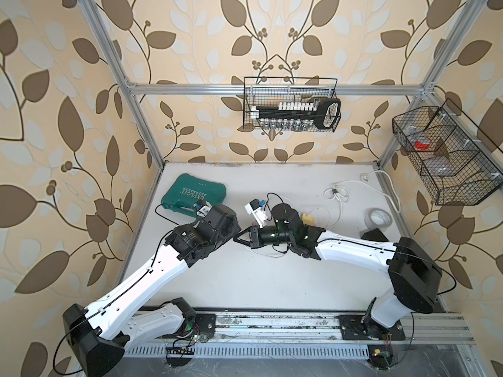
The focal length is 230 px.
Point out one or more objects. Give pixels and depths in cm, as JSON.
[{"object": "white tape roll", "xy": [374, 218], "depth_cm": 100.8}, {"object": "aluminium base rail", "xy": [235, 336], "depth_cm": 73.9}, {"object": "white power strip cord", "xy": [380, 179], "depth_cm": 118.1}]
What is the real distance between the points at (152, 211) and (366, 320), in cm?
92.9
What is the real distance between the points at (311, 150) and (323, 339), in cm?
81.8
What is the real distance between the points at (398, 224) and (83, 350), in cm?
110.7
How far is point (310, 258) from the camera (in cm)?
62.1
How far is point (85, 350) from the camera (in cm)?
36.8
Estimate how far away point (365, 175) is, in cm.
114.9
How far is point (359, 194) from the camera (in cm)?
108.9
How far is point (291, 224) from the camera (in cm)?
60.6
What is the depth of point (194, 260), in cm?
49.3
